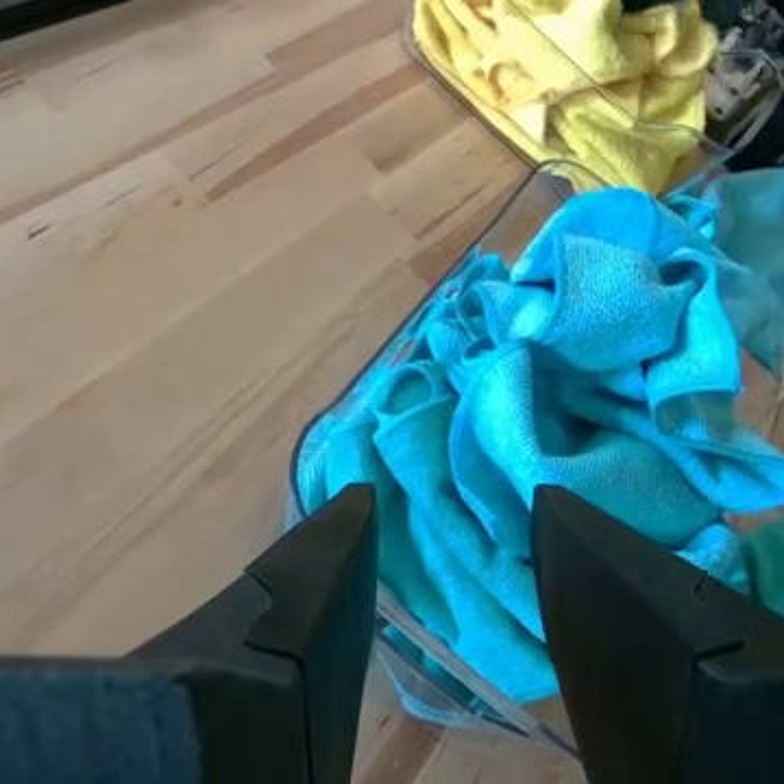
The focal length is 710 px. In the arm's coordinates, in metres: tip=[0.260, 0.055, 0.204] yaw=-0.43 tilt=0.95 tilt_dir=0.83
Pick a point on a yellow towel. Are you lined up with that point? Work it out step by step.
Yellow towel: pixel (580, 75)
Spot straight below the gripper: (215, 701)
Gap right in the image ≈ 0.165 m
Gap up in the image ≈ 0.368 m
Image right, in the arm's axes = (cos(yaw), sin(yaw)) = (cos(-0.43), sin(-0.43)) = (0.909, -0.417)
Image up, in the arm's axes = (-sin(yaw), cos(yaw)) = (0.417, 0.909)
Move = gap right × image right + gap up × image up = 0.165 × (0.909, -0.417) + 0.368 × (0.417, 0.909) = (0.303, 0.266) m
New position = tip + move = (0.260, 0.055) + (0.303, 0.266) = (0.563, 0.321) m
Distance to move = √(0.303² + 0.266²) = 0.403 m
Lined up (within 0.02 m)? 0.403 ≥ 0.02, so no
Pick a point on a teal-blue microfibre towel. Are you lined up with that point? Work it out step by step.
Teal-blue microfibre towel: pixel (556, 380)
Spot straight below the gripper: (215, 701)
Gap right in the image ≈ 0.105 m
Gap up in the image ≈ 0.116 m
Image right, in the arm's axes = (cos(yaw), sin(yaw)) = (cos(-0.43), sin(-0.43)) = (0.909, -0.417)
Image up, in the arm's axes = (-sin(yaw), cos(yaw)) = (0.417, 0.909)
Move = gap right × image right + gap up × image up = 0.105 × (0.909, -0.417) + 0.116 × (0.417, 0.909) = (0.144, 0.062) m
New position = tip + move = (0.260, 0.055) + (0.144, 0.062) = (0.404, 0.117) m
Distance to move = √(0.144² + 0.062²) = 0.157 m
Lined up (within 0.02 m)? 0.157 ≥ 0.02, so no
